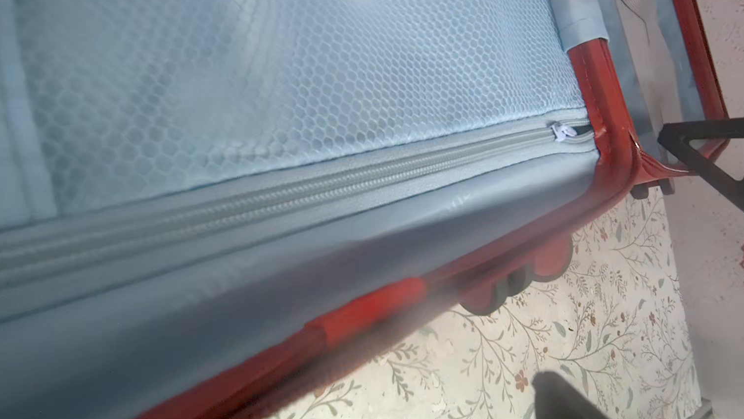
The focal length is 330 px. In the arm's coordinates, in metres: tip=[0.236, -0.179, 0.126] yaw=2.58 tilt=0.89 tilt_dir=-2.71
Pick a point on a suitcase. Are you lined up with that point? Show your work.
Suitcase: at (295, 126)
Going straight down, the gripper lands at: (392, 388)
Gap right in the image ≈ -0.033 m
Gap up in the image ≈ 0.069 m
Image right, in the arm's axes = (cos(yaw), sin(yaw)) = (cos(2.58), sin(2.58)) = (-0.846, 0.533)
Image up, in the arm's axes = (-sin(yaw), cos(yaw)) = (-0.533, -0.846)
Move = gap right · image right + gap up · image up = -0.033 · (-0.846, 0.533) + 0.069 · (-0.533, -0.846) = (-0.009, -0.076) m
Target = tip + move = (0.236, -0.179) + (-0.009, -0.076) = (0.227, -0.255) m
Length of the move = √((-0.009)² + (-0.076)²) = 0.077 m
Lined up (within 0.02 m)? 0.077 ≥ 0.02, so no
